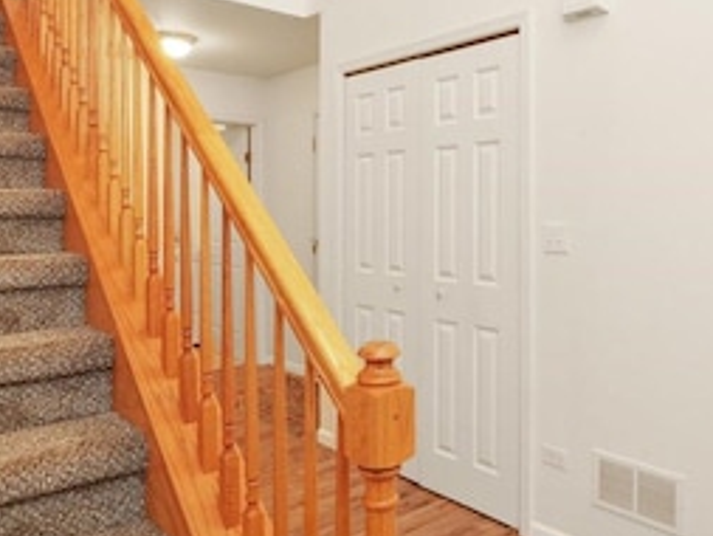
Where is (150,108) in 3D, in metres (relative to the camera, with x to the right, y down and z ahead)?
(-0.50, -0.41, 1.76)

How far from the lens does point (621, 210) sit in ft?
7.62

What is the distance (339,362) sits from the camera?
3.59ft

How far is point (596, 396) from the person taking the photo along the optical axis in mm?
2446

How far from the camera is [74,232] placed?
2242 millimetres

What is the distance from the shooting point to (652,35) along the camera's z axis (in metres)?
2.18

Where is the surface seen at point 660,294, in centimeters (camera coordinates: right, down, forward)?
(104, 8, 222)

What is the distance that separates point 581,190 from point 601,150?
17 centimetres

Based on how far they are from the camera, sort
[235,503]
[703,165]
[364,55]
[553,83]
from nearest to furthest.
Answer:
[235,503]
[703,165]
[553,83]
[364,55]

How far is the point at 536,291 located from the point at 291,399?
2.34m

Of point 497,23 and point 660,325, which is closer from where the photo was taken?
point 660,325

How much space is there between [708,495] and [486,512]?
1.02 meters

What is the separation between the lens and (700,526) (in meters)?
2.16

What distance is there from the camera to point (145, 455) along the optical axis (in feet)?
5.60

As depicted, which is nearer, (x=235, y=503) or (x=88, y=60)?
(x=235, y=503)

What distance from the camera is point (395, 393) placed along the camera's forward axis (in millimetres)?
1030

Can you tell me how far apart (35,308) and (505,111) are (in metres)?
1.82

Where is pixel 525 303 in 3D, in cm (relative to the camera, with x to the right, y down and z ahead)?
(69, 13, 267)

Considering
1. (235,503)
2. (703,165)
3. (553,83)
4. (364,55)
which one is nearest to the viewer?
(235,503)

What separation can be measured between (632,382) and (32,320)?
1902 millimetres

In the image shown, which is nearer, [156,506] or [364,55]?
[156,506]

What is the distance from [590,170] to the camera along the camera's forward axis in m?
2.42

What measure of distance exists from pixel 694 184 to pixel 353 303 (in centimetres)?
193
